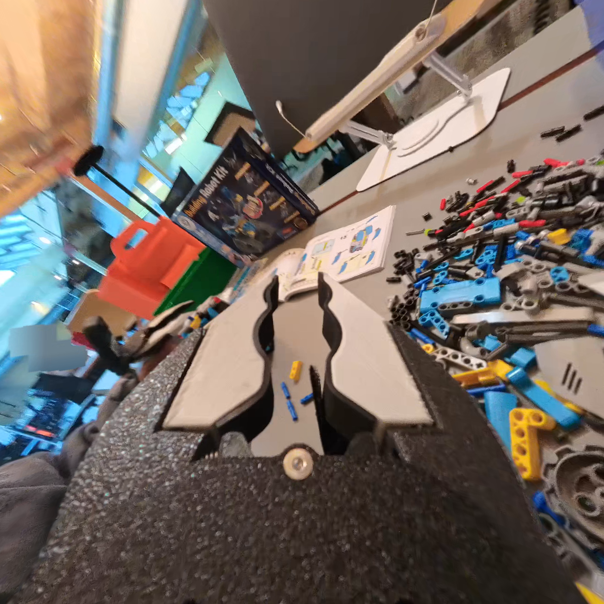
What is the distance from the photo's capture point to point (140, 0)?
302.4 centimetres

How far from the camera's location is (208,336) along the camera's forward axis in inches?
3.56

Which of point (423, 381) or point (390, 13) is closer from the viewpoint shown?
point (423, 381)

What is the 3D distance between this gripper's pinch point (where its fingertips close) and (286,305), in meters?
0.27

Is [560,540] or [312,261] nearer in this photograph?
[560,540]

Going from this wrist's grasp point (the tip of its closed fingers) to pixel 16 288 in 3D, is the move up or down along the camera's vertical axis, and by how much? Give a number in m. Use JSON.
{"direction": "up", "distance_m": 0.232}

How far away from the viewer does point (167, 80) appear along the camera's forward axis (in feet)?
13.02

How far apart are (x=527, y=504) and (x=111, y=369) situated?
60.0cm

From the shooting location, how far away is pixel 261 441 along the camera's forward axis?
270mm

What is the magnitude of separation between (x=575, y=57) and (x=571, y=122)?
0.13 metres

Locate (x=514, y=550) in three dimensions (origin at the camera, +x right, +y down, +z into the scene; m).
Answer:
(0.036, 0.043, 0.043)

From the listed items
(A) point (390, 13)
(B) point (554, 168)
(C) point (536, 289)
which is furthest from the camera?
(A) point (390, 13)

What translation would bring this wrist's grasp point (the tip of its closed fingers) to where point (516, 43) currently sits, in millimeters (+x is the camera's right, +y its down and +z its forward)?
(1599, -1915, 1740)

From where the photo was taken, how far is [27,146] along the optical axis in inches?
158.82

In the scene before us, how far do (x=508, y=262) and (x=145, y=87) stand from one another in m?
5.72

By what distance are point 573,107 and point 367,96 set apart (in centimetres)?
21.5

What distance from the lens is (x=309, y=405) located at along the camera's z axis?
0.25 meters

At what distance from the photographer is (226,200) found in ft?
1.85

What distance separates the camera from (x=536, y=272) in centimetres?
17.2

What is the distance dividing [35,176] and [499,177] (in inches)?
246.75

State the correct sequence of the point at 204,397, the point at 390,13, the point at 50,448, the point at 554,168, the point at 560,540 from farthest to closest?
the point at 50,448 → the point at 390,13 → the point at 554,168 → the point at 560,540 → the point at 204,397

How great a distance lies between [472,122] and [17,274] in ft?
22.63

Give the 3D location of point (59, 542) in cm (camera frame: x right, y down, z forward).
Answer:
(-4.3, 4.2, 4.5)

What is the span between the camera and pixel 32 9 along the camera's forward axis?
8.761 feet

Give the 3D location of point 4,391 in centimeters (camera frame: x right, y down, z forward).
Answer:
(-488.5, 146.8, 415.7)

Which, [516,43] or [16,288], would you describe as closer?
[516,43]

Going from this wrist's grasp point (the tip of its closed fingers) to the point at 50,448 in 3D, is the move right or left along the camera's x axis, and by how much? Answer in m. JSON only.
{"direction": "left", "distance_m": 3.650}
